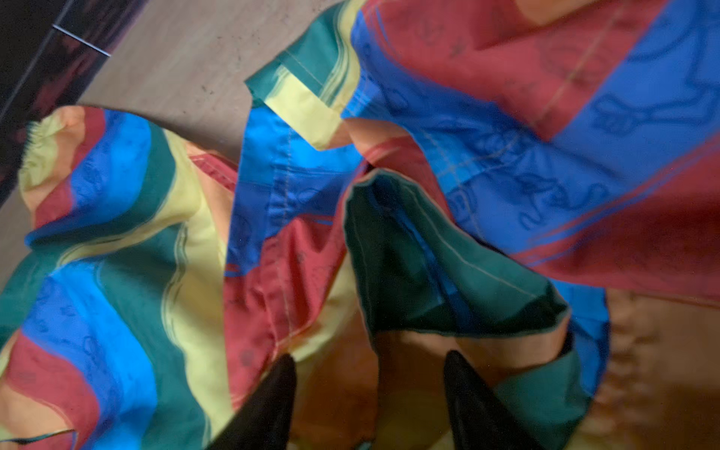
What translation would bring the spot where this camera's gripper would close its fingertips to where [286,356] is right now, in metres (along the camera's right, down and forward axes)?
(-0.027, -0.006, -0.006)

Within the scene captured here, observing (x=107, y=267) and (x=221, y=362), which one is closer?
(x=221, y=362)

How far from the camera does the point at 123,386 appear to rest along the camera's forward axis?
0.576ft

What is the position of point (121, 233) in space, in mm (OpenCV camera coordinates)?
(-216, 9, 221)

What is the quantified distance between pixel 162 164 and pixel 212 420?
22.0 centimetres

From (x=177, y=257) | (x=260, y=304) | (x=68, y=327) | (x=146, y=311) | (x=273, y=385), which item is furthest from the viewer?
(x=68, y=327)

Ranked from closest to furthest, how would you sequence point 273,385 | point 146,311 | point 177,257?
point 273,385, point 146,311, point 177,257

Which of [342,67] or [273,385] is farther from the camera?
[342,67]

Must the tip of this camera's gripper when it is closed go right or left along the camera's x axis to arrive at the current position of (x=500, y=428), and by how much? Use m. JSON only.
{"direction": "right", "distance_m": 0.033}

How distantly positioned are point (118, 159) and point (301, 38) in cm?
26.7

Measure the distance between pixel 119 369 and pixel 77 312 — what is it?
2.35 inches

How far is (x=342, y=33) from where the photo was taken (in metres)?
0.131

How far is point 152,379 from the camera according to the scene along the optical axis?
0.157m

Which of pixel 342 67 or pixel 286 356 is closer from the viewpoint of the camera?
pixel 286 356

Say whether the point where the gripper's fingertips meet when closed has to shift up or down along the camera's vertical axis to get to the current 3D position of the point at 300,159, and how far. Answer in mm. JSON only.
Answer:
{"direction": "up", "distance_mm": 90}

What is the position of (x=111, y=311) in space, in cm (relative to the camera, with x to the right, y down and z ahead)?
(-17.9, 5.8, 17.6)

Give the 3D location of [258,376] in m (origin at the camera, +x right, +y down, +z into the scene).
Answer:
(-0.049, 0.066, 0.114)

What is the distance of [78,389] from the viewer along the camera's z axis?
0.212m

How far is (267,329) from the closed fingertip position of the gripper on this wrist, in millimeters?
53

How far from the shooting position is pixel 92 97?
330 mm

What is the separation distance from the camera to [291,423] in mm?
95

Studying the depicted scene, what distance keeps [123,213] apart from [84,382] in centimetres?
14.1

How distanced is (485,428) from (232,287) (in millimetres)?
124

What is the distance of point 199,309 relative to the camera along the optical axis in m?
0.144

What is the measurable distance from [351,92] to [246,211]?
0.090 m

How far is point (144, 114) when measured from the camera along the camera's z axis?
275 millimetres

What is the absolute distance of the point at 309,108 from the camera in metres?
0.156
